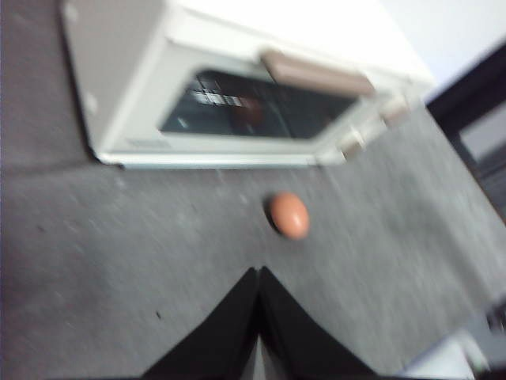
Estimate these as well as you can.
How much lateral travel brings the tool tip in line with the egg?
Answer:
Right: 0.035m
What's the camera depth reading for the egg?
Answer:
0.436m
